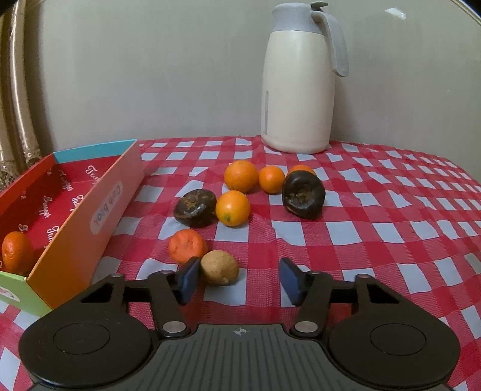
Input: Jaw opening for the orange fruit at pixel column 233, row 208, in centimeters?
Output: 3.2 cm, roughly.
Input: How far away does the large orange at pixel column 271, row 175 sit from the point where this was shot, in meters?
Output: Somewhere near 0.246 m.
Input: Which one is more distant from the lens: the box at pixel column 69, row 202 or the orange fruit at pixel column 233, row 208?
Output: Farther: the box
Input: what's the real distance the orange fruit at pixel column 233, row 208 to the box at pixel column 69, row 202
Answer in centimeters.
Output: Around 23.1 cm, point to point.
